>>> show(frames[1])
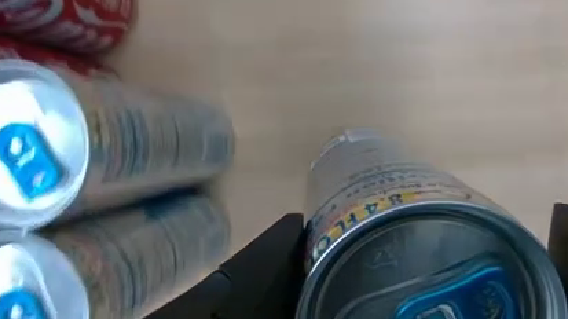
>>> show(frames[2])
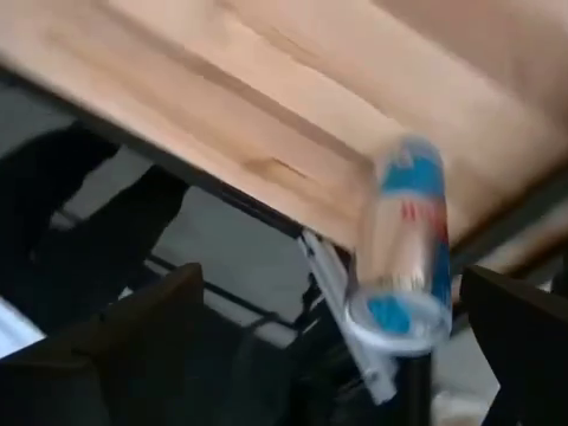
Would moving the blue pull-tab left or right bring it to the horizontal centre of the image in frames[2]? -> left
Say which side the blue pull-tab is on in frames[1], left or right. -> left
